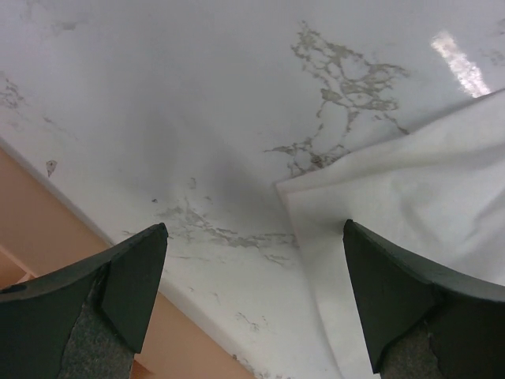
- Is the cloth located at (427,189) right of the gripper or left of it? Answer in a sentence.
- To reach the cloth located at (427,189), the hand has to go right.
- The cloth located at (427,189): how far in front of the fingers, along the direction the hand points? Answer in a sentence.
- The remaining forward travel before the fingers are even with the cloth located at (427,189) is 1.1 cm.
